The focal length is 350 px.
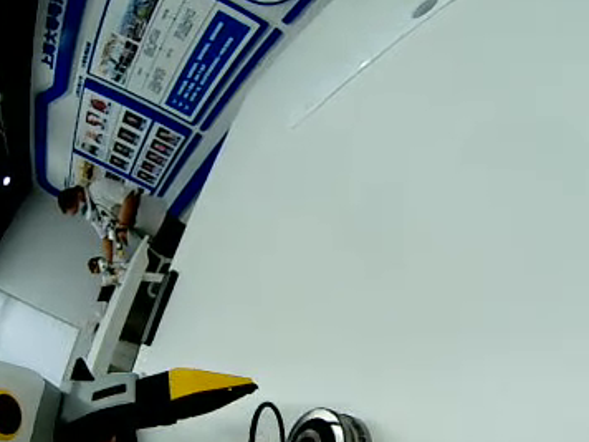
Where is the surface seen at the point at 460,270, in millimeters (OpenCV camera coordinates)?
(77, 19, 147)

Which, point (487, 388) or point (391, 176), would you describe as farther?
point (391, 176)

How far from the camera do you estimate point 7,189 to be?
343.6cm

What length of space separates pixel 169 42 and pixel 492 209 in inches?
98.98

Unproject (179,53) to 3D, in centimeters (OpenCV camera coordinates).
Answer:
(-75.8, -122.3, 219.8)

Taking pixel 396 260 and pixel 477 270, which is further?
pixel 396 260

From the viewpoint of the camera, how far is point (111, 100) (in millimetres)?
2566

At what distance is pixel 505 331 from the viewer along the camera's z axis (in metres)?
0.11

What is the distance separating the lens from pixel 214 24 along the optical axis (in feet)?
6.54

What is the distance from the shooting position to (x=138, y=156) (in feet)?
10.33

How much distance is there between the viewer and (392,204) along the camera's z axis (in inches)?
8.44

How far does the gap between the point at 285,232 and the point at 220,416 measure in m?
0.17

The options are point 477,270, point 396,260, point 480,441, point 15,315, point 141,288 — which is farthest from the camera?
point 15,315

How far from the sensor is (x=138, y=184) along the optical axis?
138.59 inches

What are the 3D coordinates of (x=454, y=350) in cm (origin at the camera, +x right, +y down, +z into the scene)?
(6.8, 5.0, 12.7)

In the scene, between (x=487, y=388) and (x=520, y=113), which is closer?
(x=487, y=388)

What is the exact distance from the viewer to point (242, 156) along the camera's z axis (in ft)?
2.20

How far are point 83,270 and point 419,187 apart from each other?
4702mm

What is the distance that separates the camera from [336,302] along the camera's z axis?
8.24 inches

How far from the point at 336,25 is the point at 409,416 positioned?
0.68 metres

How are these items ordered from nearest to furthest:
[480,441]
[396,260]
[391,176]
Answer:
[480,441]
[396,260]
[391,176]

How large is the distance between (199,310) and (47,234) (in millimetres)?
4634

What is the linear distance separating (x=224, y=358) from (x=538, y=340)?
10.36 inches
